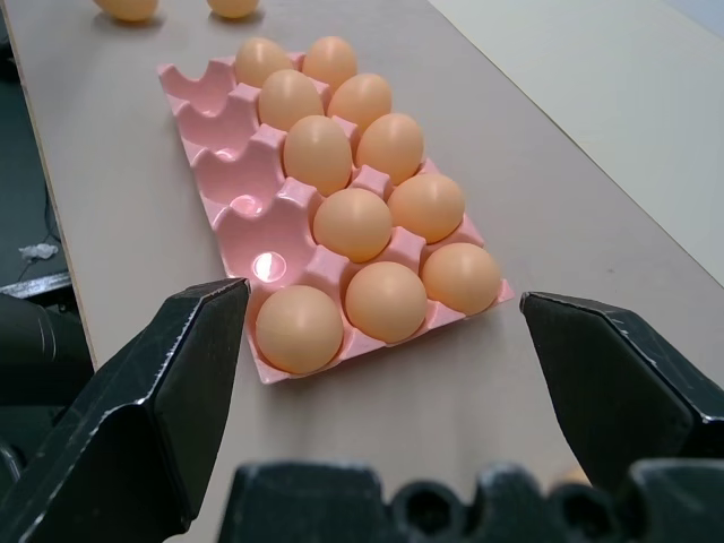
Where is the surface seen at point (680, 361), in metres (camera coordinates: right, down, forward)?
(0.048, 0.013, 0.065)

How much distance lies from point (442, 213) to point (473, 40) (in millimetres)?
296

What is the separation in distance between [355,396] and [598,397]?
0.477 ft

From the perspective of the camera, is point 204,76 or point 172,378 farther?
point 204,76

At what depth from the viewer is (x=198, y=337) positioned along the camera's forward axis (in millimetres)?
70

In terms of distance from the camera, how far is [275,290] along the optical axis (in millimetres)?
213

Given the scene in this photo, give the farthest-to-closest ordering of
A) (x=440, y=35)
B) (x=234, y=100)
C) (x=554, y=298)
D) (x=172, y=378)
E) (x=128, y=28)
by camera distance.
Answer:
(x=440, y=35) > (x=128, y=28) > (x=234, y=100) > (x=554, y=298) > (x=172, y=378)

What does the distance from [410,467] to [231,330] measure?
0.440 feet

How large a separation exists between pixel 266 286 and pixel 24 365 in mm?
315

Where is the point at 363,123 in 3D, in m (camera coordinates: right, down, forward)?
(0.004, -0.094, 0.284)

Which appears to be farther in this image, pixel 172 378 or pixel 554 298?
pixel 554 298

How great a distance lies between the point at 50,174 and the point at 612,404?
30.1 cm

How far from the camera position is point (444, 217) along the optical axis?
240 millimetres

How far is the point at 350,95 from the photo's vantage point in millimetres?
285

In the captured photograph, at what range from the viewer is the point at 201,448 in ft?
0.23

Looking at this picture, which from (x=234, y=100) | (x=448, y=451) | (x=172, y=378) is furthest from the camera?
(x=234, y=100)

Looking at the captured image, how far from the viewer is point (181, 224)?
25.6 cm

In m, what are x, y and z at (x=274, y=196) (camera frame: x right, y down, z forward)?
(-0.043, -0.038, 0.231)

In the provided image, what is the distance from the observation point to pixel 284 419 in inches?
7.77

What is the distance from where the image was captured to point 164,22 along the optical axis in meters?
0.38

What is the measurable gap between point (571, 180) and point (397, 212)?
16.9cm

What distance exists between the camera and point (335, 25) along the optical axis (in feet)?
1.38
